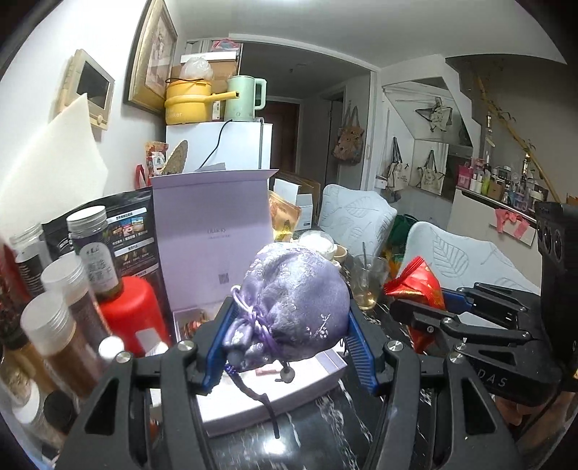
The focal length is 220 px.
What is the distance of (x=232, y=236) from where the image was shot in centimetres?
40.2

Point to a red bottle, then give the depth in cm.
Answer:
(130,315), 22.1 cm

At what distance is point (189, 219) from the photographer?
0.363 m

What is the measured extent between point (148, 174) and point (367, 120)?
1.952 metres

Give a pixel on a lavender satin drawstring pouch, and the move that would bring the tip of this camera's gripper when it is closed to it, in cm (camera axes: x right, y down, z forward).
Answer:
[293,300], offset (0.2, -1.2, -4.0)

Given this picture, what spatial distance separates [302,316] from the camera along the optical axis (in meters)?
0.088

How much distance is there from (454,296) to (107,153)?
78.1cm

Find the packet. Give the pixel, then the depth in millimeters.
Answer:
(419, 289), 136 millimeters

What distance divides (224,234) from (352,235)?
55.1 cm

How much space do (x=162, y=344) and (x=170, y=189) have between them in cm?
25.4

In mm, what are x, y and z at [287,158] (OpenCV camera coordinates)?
(-14, -1552, 3816)

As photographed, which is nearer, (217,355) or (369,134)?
(217,355)

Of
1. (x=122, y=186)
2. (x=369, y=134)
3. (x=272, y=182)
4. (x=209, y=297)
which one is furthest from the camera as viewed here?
(x=369, y=134)

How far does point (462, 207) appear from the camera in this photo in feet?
4.350

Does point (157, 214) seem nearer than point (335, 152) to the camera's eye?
Yes

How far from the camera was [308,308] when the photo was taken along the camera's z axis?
0.091 meters

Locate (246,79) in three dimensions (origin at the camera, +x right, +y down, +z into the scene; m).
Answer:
(-0.194, -0.784, 0.827)

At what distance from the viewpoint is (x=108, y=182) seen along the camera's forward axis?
0.476 m

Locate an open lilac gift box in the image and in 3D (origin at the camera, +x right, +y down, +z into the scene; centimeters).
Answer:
[213,231], at (-13.4, -2.3, 38.5)

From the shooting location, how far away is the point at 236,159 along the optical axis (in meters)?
0.968

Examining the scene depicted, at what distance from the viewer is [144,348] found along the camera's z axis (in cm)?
23.8
